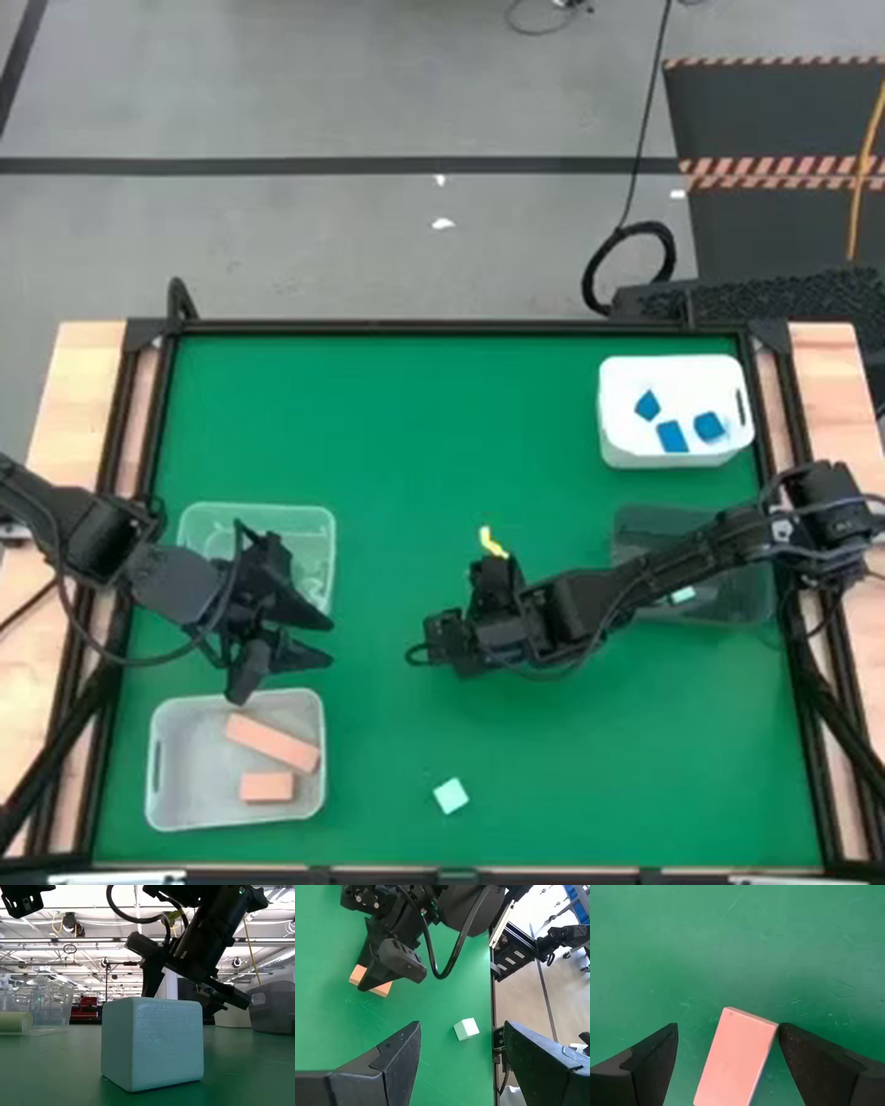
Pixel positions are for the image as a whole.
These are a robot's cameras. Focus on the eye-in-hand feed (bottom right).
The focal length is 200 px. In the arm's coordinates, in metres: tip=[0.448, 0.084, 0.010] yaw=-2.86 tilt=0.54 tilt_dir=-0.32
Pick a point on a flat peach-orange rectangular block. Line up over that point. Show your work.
Flat peach-orange rectangular block: at (736, 1057)
Going straight down, the gripper lands at: (728, 1030)
Error right in the picture ~ 0.004 m
Error up in the picture ~ -0.014 m
Picture right, in the arm's axes = (cos(yaw), sin(yaw)) = (cos(-2.86), sin(-2.86)) = (-0.961, -0.278)
Picture up, in the arm's axes = (-sin(yaw), cos(yaw)) = (0.278, -0.961)
Move = error right * picture right + error up * picture up = 0.004 * (-0.961, -0.278) + (-0.014) * (0.278, -0.961) = (-0.008, 0.012) m
New position = tip + move = (0.448, 0.084) + (-0.008, 0.012) = (0.440, 0.096) m
Length of the move = sqrt((-0.008)**2 + 0.012**2) = 0.014 m
Lined up before moving (within 0.02 m)? 0.014 < 0.02, so yes
